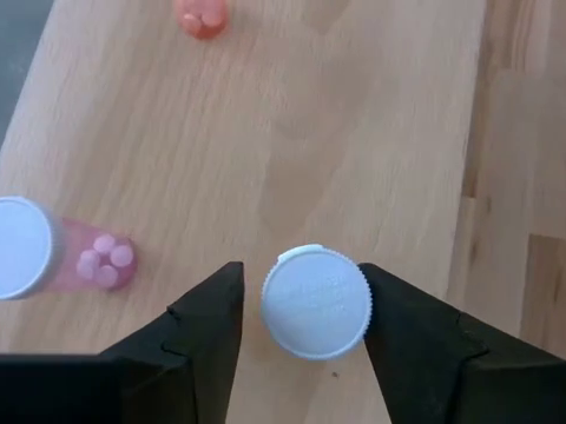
Which has more distance from the camera: pixel x=540, y=173 or the shelf at pixel x=366, y=130? pixel x=540, y=173
Does pixel x=99, y=130 fall at a range of less than 100 millimetres from the camera? Yes or no? no
Find the distance between pixel x=197, y=211 and the camera. Use millimeters. A rough figure will do. Digits only. 156
Checking: how far is pixel x=357, y=273 from my camera right now in millimeters? A rough figure will do. Digits only. 89
Estimate depth: pixel x=421, y=264. Use millimeters. A rough figure will do. Digits only. 152
From where the camera stands, is pixel x=460, y=231 or pixel x=479, y=33 closer? pixel x=479, y=33
How far is the shelf at pixel x=366, y=130 from pixel x=540, y=173 in millimeters? A rough figure will do. Digits only. 227
Estimate the true distance between pixel x=357, y=273 and pixel x=421, y=264. Use millimeters. A rough figure will do. Digits only. 74
